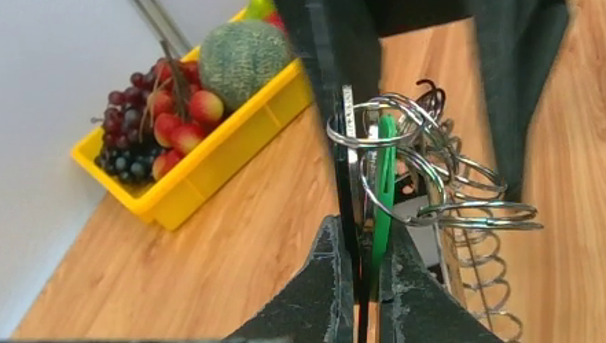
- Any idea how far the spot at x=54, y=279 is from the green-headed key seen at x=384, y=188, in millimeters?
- Looks like 704 mm.
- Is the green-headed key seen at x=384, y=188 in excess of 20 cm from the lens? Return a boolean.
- False
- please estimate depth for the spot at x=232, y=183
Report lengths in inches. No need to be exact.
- It's roughly 28 in from the lens.
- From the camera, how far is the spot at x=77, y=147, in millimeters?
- About 819 mm from the camera.
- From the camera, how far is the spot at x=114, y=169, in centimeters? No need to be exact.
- The camera is 77 cm from the spot at x=114, y=169.
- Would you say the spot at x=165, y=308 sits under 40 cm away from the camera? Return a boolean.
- False
